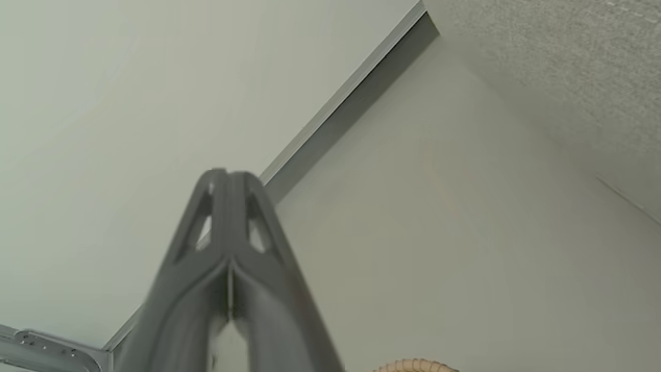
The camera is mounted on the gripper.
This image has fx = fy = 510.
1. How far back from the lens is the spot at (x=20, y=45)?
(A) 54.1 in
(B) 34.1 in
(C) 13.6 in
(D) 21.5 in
(D) 21.5 in
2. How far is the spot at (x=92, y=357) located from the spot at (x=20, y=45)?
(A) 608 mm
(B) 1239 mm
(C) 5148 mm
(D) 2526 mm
(A) 608 mm
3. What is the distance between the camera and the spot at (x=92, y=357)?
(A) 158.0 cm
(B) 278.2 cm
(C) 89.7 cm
(C) 89.7 cm
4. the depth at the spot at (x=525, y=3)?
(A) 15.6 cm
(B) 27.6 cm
(B) 27.6 cm
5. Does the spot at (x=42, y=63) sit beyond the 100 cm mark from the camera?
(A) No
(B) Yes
(A) No
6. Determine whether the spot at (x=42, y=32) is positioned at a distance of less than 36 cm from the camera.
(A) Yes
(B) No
(B) No
